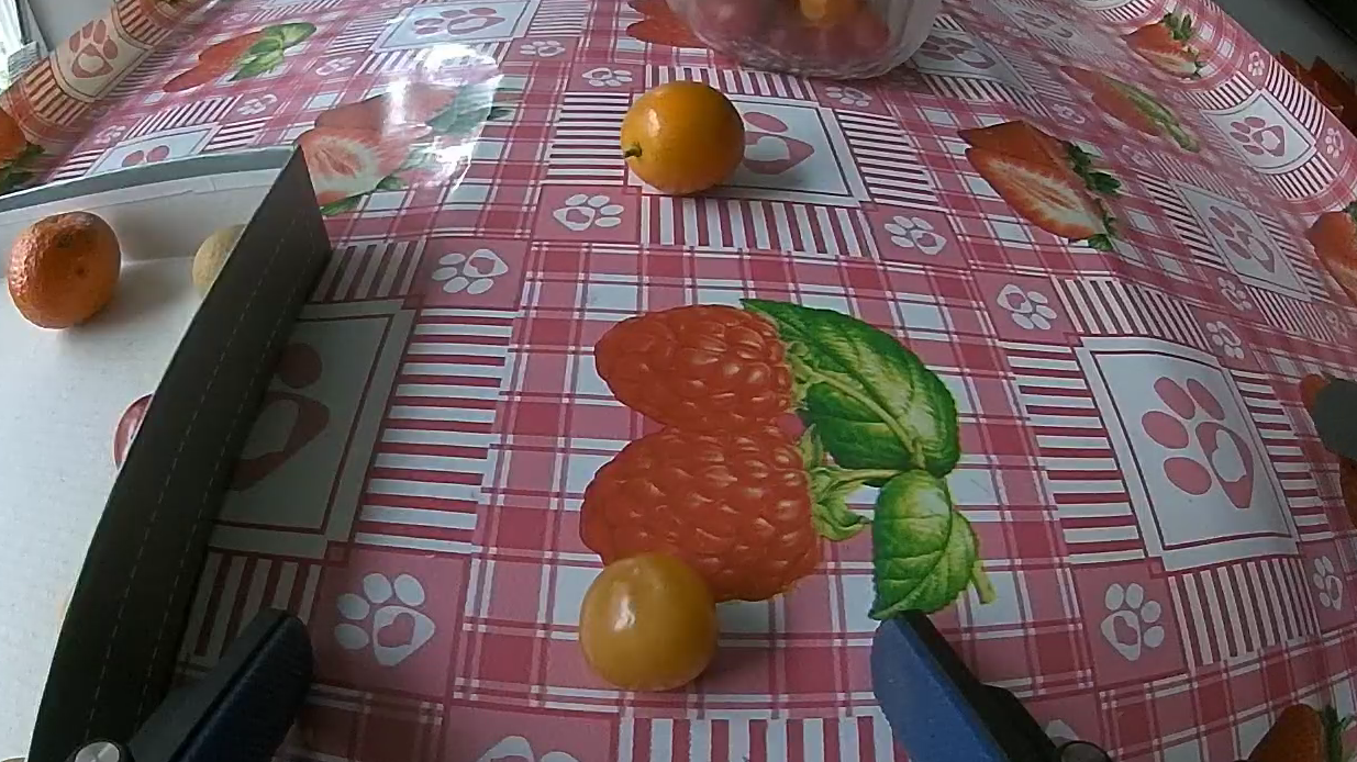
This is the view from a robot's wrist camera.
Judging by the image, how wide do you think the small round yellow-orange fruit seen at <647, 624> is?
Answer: Roughly 2cm
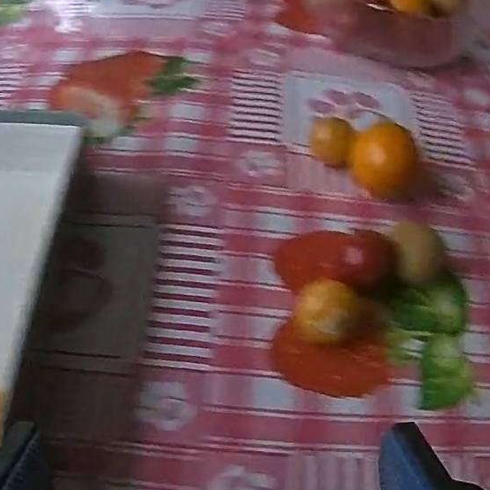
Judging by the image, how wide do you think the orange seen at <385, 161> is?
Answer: Roughly 3cm
